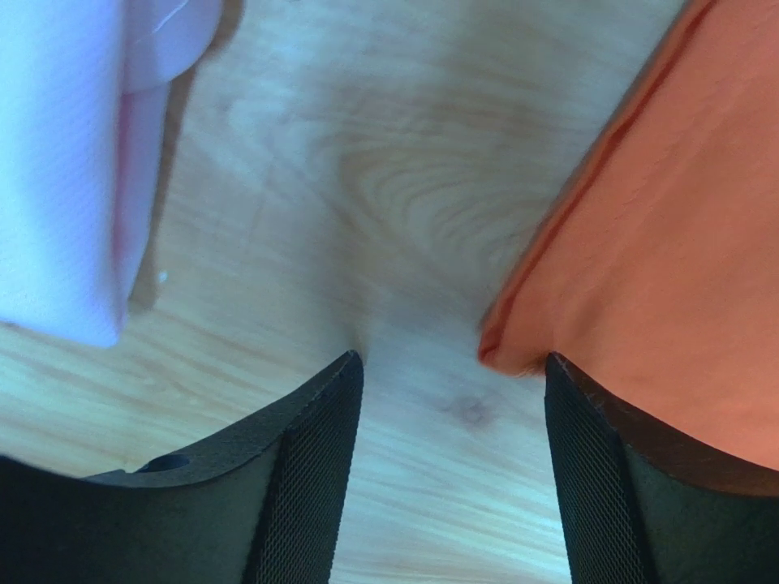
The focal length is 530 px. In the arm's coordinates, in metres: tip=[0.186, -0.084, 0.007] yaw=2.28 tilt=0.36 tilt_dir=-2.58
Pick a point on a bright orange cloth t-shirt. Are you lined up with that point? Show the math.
Bright orange cloth t-shirt: at (738, 278)
Spot straight below the gripper: (452, 356)
Offset right in the image ≈ 0.078 m
Offset up in the image ≈ 0.024 m
Image right, in the arm's axes = (cos(yaw), sin(yaw)) = (cos(2.28), sin(2.28)) = (-0.651, 0.759)
Image up, in the arm's axes = (-sin(yaw), cos(yaw)) = (-0.759, -0.651)
Move = offset right · image right + offset up · image up = 0.078 · (-0.651, 0.759) + 0.024 · (-0.759, -0.651) = (-0.069, 0.044) m
Target = tip + move = (0.186, -0.084) + (-0.069, 0.044) = (0.117, -0.040) m
Distance to move = √((-0.069)² + 0.044²) = 0.082 m
Lined up (within 0.02 m)? 0.082 ≥ 0.02, so no
